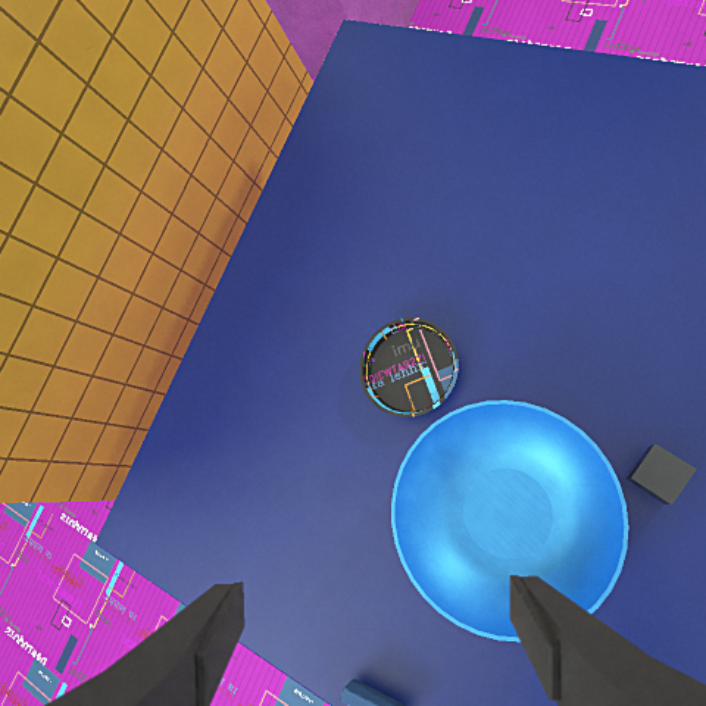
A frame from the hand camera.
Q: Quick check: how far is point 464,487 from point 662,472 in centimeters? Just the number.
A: 16
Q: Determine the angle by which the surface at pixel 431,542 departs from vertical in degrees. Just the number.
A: 46
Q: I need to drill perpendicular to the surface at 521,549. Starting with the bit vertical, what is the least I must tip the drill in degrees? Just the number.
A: 0
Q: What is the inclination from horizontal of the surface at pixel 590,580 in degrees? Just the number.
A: 56
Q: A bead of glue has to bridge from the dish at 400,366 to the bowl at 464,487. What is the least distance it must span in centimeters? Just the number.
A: 3
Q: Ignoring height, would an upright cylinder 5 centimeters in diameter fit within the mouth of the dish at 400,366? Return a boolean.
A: True
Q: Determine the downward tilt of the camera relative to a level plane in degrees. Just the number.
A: 66
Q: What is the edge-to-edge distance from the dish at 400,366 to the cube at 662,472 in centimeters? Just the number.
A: 16
